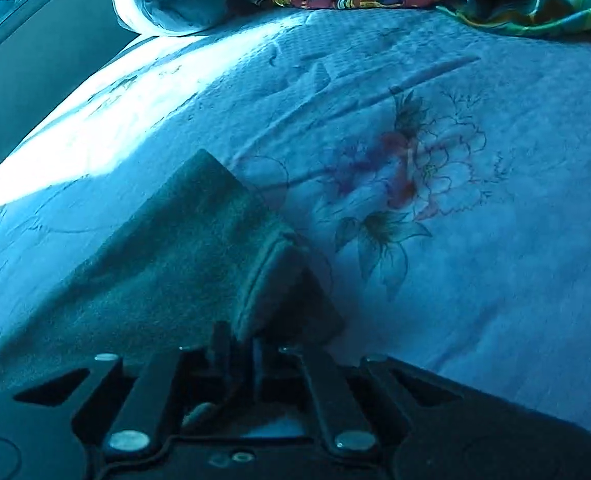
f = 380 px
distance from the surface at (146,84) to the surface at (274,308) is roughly 497 mm
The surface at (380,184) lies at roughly 184 mm from the camera.
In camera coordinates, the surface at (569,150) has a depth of 142 mm.
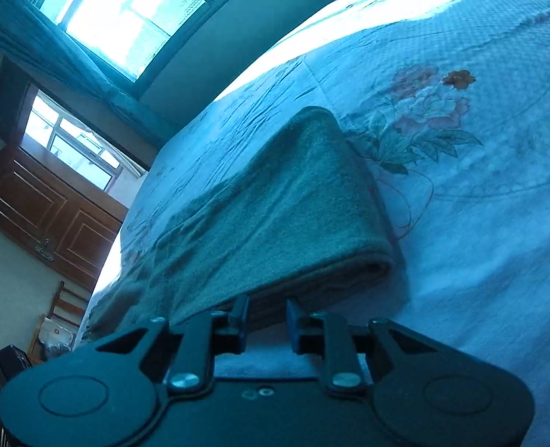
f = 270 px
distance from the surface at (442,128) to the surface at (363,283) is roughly 121 mm
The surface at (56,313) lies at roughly 1521 mm from the camera.
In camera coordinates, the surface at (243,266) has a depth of 203 mm.
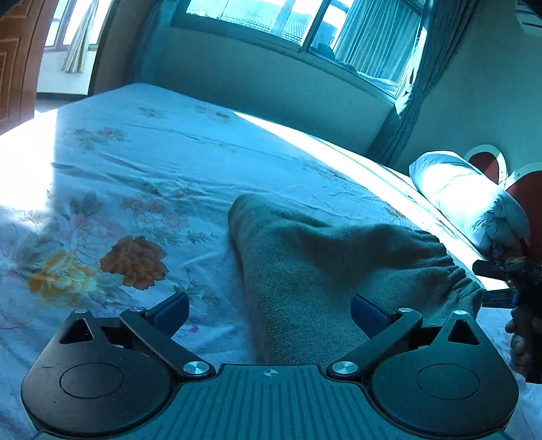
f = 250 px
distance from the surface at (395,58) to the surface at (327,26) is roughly 586 mm
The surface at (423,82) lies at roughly 1266 mm from the camera.
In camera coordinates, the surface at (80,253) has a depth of 174 mm.
